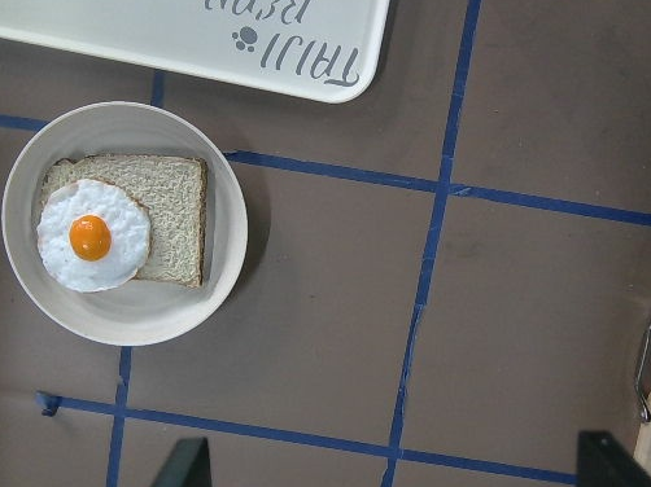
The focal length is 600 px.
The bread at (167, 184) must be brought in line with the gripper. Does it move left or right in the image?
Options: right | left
right
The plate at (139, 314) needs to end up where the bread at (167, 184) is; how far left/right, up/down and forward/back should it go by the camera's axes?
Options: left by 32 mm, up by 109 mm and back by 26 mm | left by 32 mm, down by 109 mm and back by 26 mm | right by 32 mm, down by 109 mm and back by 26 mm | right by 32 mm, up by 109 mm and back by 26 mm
right by 32 mm, up by 109 mm and back by 26 mm
